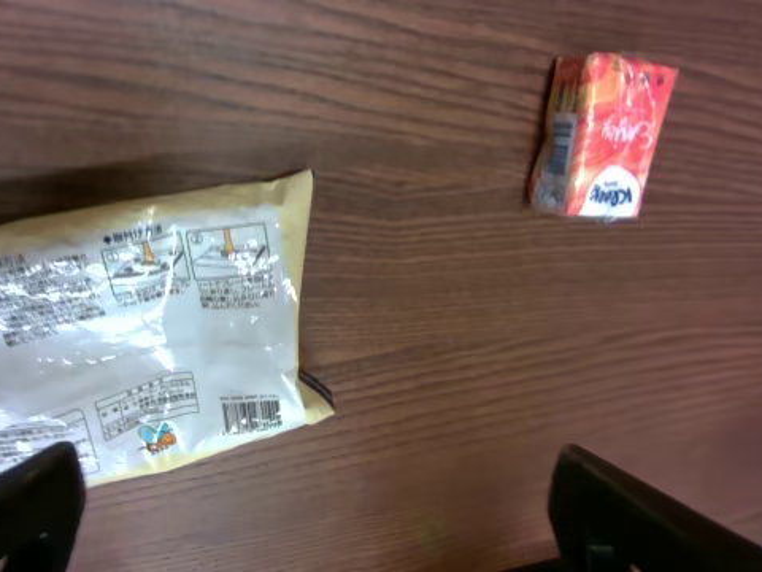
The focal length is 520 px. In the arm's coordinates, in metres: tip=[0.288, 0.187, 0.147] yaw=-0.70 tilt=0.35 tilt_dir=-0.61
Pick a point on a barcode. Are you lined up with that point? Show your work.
Barcode: pixel (250, 415)
Spot straight below the gripper: (209, 261)
Gap right in the picture ≈ 0.013 m
Gap up in the picture ≈ -0.074 m
Picture right, in the arm's axes = (cos(yaw), sin(yaw)) = (cos(-0.70), sin(-0.70)) = (0.765, -0.644)
Picture up, in the arm's axes = (-sin(yaw), cos(yaw)) = (0.644, 0.765)
Move = gap right * picture right + gap up * picture up = 0.013 * (0.765, -0.644) + (-0.074) * (0.644, 0.765) = (-0.038, -0.065) m
Target = tip + move = (0.288, 0.187) + (-0.038, -0.065) = (0.250, 0.122) m
Distance to move = sqrt((-0.038)^2 + (-0.065)^2) = 0.075 m
Lined up (within 0.02 m)? 0.075 >= 0.02, so no
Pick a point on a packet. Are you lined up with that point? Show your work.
Packet: pixel (610, 96)
Spot straight below the gripper: (209, 261)
Gap right in the picture ≈ 0.188 m
Gap up in the picture ≈ 0.058 m
Picture right, in the arm's axes = (cos(yaw), sin(yaw)) = (cos(-0.70), sin(-0.70)) = (0.765, -0.644)
Picture up, in the arm's axes = (-sin(yaw), cos(yaw)) = (0.644, 0.765)
Move = gap right * picture right + gap up * picture up = 0.188 * (0.765, -0.644) + 0.058 * (0.644, 0.765) = (0.181, -0.077) m
Target = tip + move = (0.288, 0.187) + (0.181, -0.077) = (0.469, 0.110) m
Distance to move = sqrt(0.181^2 + (-0.077)^2) = 0.197 m
Lined up (within 0.02 m)? 0.197 >= 0.02, so no
